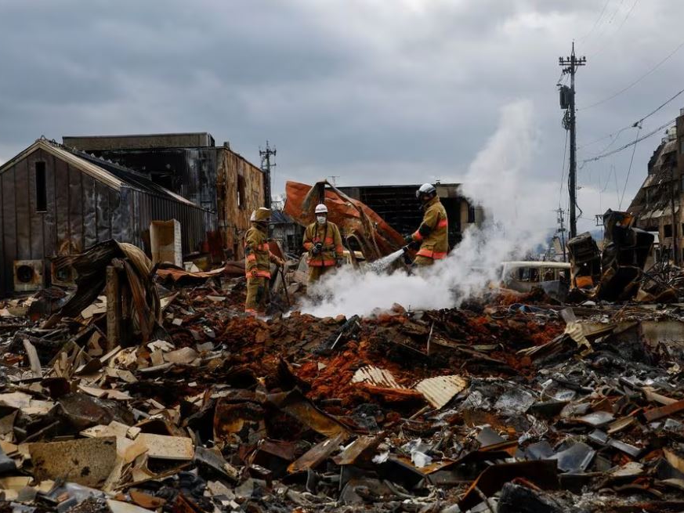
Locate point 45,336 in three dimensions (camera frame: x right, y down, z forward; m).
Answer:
(-3.99, 1.08, 8.19)

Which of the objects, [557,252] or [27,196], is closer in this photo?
[27,196]

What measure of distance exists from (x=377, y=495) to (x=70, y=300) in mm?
5804

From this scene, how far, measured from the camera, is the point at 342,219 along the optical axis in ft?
51.7

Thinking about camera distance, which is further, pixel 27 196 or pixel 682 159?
pixel 682 159

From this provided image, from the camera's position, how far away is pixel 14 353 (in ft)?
26.3

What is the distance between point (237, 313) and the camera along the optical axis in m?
12.2

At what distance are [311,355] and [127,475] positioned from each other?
157 inches

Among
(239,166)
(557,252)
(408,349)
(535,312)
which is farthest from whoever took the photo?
(557,252)

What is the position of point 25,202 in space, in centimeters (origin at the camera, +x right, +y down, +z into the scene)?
(-850, -145, 1633)

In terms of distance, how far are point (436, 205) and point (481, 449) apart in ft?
21.5

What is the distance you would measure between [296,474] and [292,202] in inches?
472

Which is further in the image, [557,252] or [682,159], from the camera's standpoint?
[682,159]

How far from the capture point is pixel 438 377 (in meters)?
6.86

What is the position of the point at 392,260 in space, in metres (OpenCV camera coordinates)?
(1.09, 0.08, 12.98)

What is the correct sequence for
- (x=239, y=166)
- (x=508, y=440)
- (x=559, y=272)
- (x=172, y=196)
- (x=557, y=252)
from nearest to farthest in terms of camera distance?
(x=508, y=440)
(x=559, y=272)
(x=172, y=196)
(x=239, y=166)
(x=557, y=252)

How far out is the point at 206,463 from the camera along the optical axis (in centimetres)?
430

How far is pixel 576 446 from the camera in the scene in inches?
192

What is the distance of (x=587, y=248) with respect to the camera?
13510 millimetres

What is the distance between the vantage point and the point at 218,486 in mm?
4080

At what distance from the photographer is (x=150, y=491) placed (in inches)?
152

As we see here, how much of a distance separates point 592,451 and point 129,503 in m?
3.43

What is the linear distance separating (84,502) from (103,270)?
17.3ft
